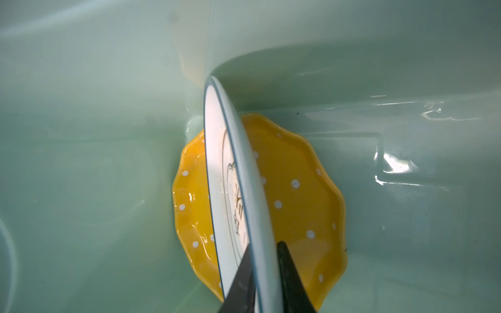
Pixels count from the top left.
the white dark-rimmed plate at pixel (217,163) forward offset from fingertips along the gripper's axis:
0.076 metres
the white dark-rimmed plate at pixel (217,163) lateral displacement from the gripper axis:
0.040 metres to the left
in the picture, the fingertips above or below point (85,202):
below
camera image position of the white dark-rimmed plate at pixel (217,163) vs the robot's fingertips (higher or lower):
higher
